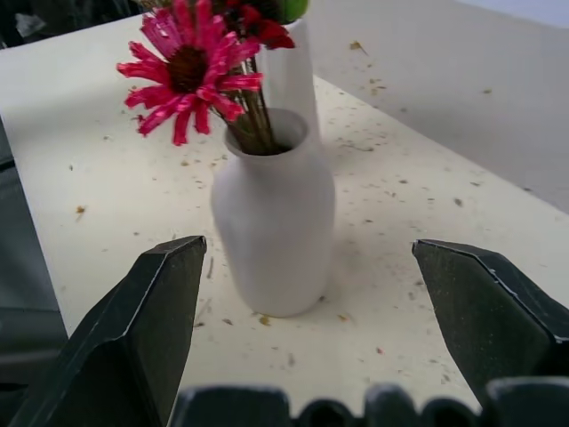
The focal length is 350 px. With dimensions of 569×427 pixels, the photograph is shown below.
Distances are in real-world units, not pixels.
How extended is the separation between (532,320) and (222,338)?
0.714 ft

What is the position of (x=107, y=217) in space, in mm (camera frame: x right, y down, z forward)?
(-166, 4, 334)

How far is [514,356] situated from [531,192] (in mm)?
336

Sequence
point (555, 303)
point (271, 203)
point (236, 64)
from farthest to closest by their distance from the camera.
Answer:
point (271, 203)
point (236, 64)
point (555, 303)

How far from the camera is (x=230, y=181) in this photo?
0.639 ft

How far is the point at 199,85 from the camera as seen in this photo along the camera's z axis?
4.48 inches

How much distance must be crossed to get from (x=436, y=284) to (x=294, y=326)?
173 millimetres

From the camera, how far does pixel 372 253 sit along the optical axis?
0.29 metres

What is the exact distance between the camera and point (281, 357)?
0.24 meters

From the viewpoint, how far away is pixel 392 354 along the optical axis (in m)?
0.23

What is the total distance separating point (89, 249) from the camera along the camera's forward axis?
0.31 metres

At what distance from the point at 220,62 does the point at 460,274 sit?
3.51 inches

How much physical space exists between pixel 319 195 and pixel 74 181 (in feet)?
0.98

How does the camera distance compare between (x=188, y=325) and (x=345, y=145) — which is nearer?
(x=188, y=325)

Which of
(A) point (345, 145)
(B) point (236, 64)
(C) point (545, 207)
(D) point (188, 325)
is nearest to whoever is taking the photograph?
(D) point (188, 325)

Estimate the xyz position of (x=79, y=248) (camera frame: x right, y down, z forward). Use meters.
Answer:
(-0.179, 0.032, 0.310)

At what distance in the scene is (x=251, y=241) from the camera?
7.80 inches

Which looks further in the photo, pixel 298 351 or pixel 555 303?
pixel 298 351

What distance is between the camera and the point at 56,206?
1.136 feet

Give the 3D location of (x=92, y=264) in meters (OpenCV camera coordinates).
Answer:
(-0.160, 0.044, 0.297)

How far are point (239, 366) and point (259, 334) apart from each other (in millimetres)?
25

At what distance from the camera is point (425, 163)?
1.209ft

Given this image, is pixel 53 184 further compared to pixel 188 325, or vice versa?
pixel 53 184
